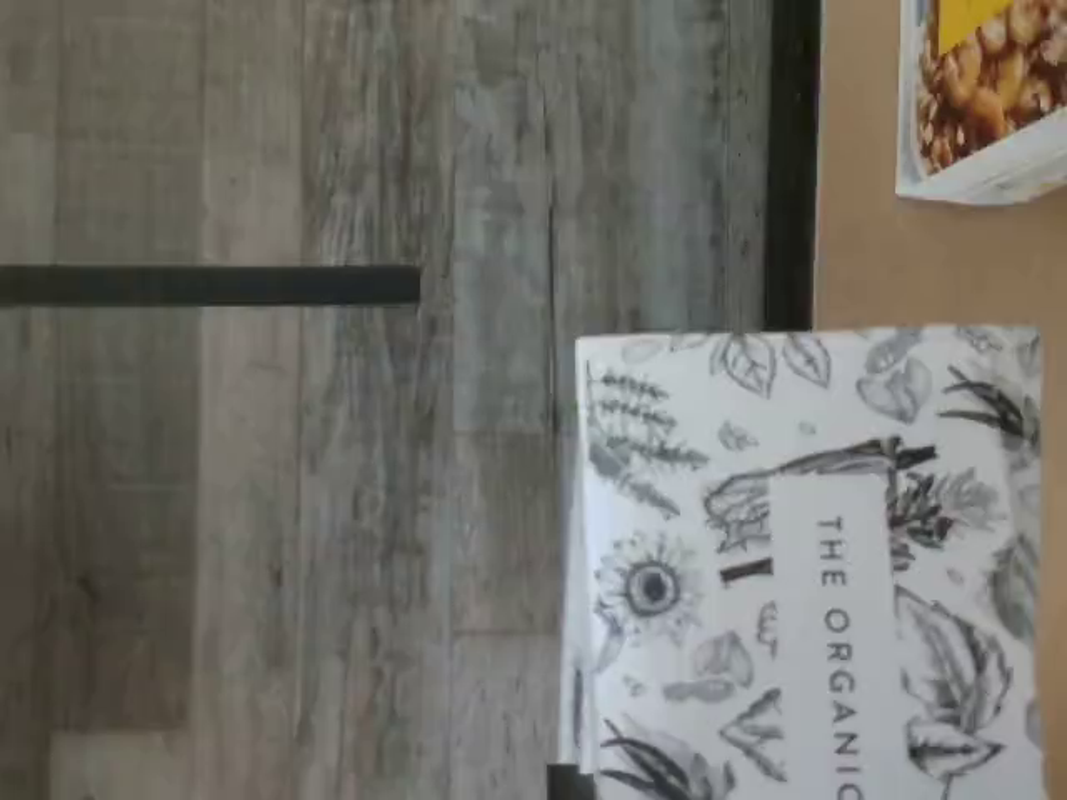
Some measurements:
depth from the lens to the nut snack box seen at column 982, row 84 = 35.1 cm
